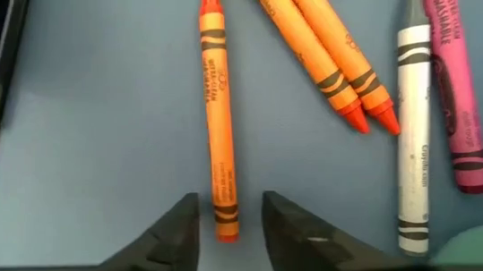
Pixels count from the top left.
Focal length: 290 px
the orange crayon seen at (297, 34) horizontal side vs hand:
right
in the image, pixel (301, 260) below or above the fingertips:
below
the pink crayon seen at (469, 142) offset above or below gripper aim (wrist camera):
up by 1.1 in
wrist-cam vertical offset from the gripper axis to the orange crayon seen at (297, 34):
up by 2.4 in
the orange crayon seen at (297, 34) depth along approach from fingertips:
0.3 in
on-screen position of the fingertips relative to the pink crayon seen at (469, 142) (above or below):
below
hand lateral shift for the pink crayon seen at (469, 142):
right by 3.0 in
